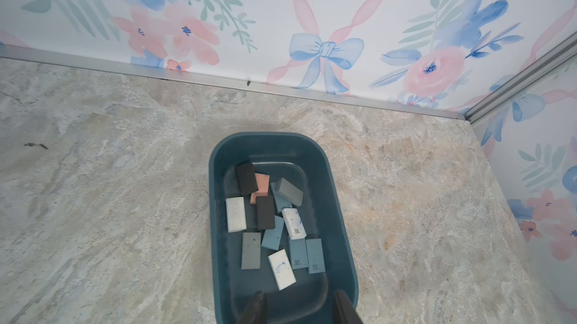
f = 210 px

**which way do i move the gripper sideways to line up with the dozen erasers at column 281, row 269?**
Left

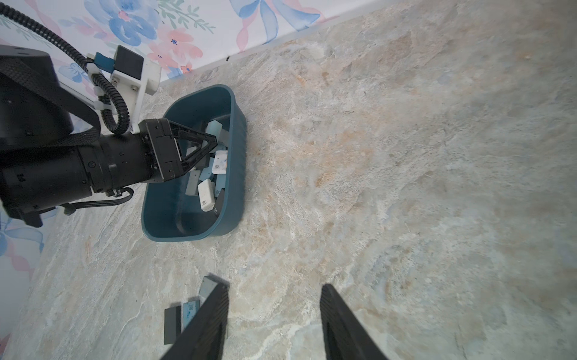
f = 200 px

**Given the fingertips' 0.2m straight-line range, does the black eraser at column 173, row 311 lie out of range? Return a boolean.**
True

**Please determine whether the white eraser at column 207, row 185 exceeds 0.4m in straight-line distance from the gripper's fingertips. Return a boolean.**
False

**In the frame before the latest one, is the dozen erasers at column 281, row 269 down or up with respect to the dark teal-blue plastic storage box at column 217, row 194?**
Down

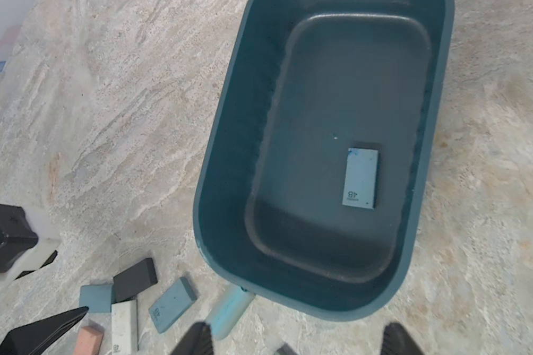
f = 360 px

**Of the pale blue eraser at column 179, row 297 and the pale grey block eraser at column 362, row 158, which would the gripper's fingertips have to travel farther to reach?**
The pale blue eraser

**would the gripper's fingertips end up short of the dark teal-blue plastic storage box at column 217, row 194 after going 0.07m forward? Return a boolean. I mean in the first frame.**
True

